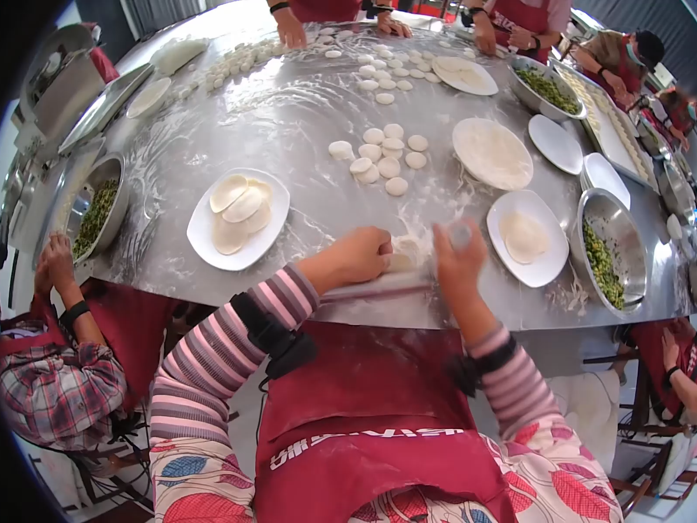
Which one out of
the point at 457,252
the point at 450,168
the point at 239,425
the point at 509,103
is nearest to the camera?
the point at 457,252

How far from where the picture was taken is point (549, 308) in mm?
390

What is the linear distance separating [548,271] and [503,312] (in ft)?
0.431

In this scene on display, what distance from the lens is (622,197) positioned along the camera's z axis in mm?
406

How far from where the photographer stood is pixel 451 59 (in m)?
0.550

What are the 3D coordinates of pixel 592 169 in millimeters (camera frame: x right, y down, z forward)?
(593, -236, 425)

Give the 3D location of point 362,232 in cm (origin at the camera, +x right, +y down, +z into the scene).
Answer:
(1.6, -3.5, 32.2)

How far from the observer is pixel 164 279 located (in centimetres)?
41.4

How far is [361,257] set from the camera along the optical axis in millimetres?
313

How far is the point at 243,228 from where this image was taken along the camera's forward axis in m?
0.420

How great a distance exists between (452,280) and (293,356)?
21.1 cm

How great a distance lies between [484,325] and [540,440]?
0.569 ft

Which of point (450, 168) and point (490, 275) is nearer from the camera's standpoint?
point (490, 275)

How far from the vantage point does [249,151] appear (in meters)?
0.489

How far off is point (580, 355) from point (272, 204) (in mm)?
1648

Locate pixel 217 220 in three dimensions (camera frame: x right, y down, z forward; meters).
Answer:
(-0.230, -0.071, 0.423)

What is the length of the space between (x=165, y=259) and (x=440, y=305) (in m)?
0.497

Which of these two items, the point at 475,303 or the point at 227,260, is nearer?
the point at 475,303

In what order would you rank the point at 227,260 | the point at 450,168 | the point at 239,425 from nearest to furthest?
the point at 227,260 → the point at 450,168 → the point at 239,425

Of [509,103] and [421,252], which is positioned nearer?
[421,252]

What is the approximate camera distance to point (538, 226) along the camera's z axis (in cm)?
41.3

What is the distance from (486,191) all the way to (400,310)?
0.287 m

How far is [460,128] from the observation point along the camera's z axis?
43.7cm
